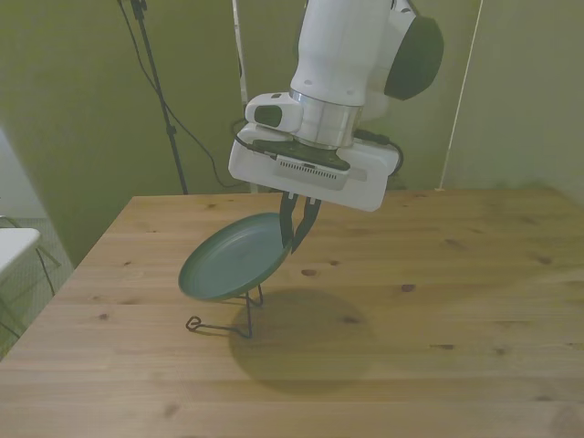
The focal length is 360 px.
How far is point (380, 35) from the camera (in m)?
0.359
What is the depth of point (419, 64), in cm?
42.1
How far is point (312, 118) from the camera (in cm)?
38.8
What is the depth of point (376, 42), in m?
0.360
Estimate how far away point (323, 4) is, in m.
0.345
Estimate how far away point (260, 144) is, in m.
0.438
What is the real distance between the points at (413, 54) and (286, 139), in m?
0.179
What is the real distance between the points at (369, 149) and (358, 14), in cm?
14.2
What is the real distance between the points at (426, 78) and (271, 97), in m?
0.192
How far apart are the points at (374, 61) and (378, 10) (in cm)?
4.8
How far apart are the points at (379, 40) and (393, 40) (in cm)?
7.0
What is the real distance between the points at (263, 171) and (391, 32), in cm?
22.2
